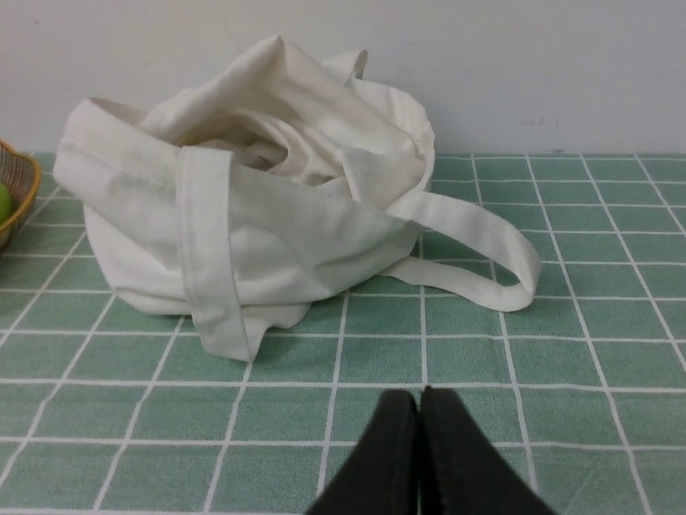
Let me know how far beyond the surface at [324, 350] the surface at [606, 260] sits along the viewing direction. (Unit: centimetres) Reply in plain English.
Compared with the surface at [324, 350], the surface at [606, 260] is farther from the lens by 7.4 cm.

camera to the surface at [333, 326] distance pls
(Unit: centimetres) Reply in plain English.
Seen from the camera, the surface at [333, 326] lies at a depth of 38.4 cm.

What's the camera depth reading for the surface at [6, 115] (centimetres)? Reply in plain English.
The surface at [6, 115] appears at a camera distance of 58.6 cm.

Estimate the distance from the camera to the surface at [383, 218]. (Unit: centimetres) Reply in plain English.
The camera's distance to the surface at [383, 218] comes out to 36.2 cm.

Find which of the surface at [489, 25] and the surface at [634, 262] lies farther from the camera. Reply in plain English.
Between the surface at [489, 25] and the surface at [634, 262], the object deeper in the scene is the surface at [489, 25].

